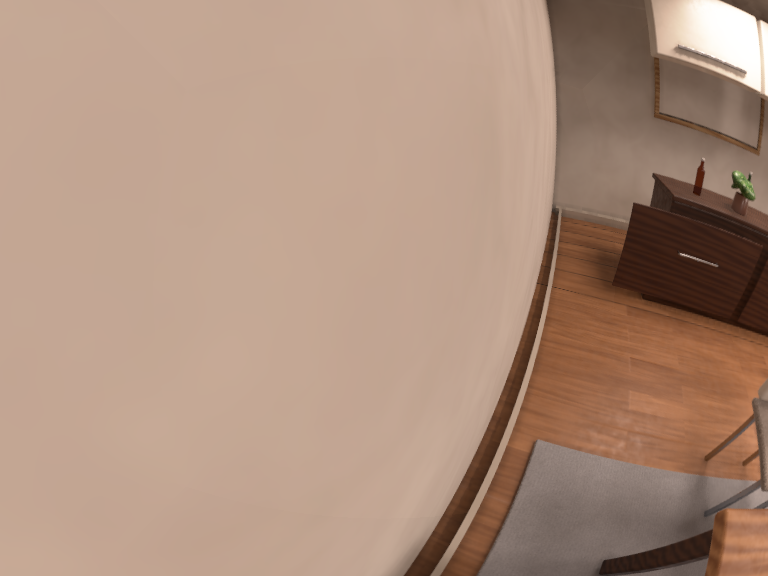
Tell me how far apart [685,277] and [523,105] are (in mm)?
2087

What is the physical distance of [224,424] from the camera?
8.0cm

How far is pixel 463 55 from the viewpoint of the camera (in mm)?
171

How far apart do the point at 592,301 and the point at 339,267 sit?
2.235m

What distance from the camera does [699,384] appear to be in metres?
0.967

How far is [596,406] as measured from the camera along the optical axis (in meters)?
1.152

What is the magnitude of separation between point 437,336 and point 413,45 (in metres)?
0.208

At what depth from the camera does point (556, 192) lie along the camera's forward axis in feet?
9.236

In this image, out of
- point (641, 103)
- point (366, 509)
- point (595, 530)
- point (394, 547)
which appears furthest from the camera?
point (641, 103)

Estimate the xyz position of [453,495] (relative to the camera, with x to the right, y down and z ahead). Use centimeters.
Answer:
(29.0, 86.6, 98.9)

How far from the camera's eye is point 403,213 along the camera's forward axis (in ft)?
0.484

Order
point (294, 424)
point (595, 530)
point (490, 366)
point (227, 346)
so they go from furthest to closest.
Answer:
1. point (595, 530)
2. point (490, 366)
3. point (294, 424)
4. point (227, 346)

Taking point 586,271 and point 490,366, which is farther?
point 586,271

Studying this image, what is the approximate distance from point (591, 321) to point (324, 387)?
205.5 centimetres

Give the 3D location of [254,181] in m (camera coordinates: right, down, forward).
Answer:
(-0.037, -0.030, 0.074)

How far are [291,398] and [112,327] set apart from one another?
7.3 centimetres

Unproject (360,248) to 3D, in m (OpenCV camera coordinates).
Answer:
(-0.010, -0.017, 0.124)

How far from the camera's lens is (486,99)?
0.761ft

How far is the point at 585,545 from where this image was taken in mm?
636

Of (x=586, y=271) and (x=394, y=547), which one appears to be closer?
(x=394, y=547)

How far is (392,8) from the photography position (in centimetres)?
9.6

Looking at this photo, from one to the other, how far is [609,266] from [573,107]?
166.2 cm
